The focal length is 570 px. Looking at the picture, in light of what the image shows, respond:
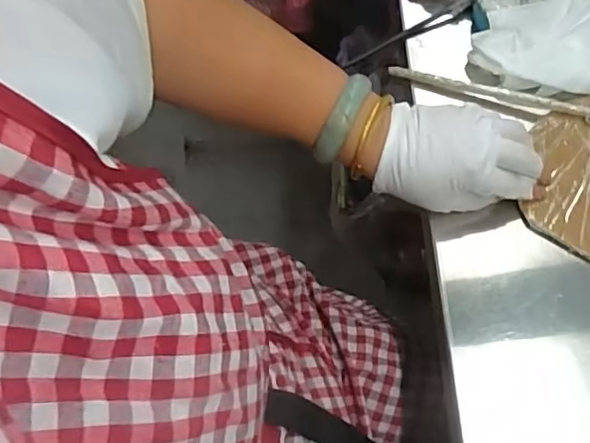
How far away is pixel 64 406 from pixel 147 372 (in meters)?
0.03

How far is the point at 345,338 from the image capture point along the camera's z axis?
0.49m

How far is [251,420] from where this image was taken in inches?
11.07

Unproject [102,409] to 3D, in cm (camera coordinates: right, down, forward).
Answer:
(-6.4, 6.6, 22.3)

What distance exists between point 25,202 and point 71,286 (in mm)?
31

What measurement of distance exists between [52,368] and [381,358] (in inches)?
12.88

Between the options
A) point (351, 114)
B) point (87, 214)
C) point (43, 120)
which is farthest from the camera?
point (351, 114)

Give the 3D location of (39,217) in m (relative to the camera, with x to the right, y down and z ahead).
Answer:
(-0.080, -0.001, 0.215)

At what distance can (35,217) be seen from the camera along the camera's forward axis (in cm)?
21.5

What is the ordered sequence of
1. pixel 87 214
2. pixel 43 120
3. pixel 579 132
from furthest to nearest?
pixel 579 132, pixel 87 214, pixel 43 120

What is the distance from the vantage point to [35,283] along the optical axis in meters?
0.20

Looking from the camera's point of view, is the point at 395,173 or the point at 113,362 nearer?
the point at 113,362

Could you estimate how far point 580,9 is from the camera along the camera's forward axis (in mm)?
472

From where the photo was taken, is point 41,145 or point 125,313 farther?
point 125,313

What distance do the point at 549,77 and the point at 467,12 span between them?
0.401 ft

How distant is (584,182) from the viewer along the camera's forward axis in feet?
1.39

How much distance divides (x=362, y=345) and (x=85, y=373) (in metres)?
0.30

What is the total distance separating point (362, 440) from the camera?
45.3cm

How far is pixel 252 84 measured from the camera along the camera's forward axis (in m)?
0.40

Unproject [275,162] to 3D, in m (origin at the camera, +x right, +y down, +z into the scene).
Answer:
(-0.030, -0.135, 1.362)

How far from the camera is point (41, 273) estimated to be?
0.646 ft

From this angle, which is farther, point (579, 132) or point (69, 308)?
point (579, 132)
